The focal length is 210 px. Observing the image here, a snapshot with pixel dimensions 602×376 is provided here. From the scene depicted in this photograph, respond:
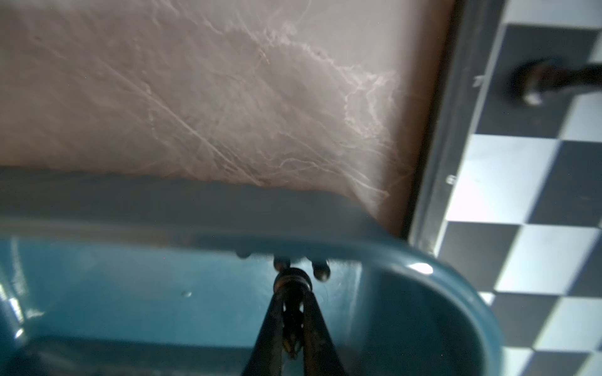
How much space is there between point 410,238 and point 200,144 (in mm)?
109

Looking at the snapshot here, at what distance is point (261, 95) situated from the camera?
0.323 feet

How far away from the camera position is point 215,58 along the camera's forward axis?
9.4 centimetres

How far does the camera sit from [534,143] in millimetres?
84

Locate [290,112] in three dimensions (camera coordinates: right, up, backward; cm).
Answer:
(-0.2, 3.2, -10.0)

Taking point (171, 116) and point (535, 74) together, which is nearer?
point (535, 74)

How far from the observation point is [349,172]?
0.109 m

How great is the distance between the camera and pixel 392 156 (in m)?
0.106

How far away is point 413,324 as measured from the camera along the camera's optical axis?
0.087 meters

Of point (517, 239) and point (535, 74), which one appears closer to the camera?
point (535, 74)

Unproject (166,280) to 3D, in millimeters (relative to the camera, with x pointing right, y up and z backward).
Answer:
(-76, -54, -126)

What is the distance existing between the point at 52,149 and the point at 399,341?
0.190 metres

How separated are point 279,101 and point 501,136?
9.3 cm

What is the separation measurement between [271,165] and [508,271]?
126 mm

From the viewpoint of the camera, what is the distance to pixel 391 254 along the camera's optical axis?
0.149 feet

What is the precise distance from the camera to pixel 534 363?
0.400 feet

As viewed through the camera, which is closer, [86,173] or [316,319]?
[316,319]

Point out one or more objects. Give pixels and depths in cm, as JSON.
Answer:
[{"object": "dark teal tray", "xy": [424, 260], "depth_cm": 4.6}]
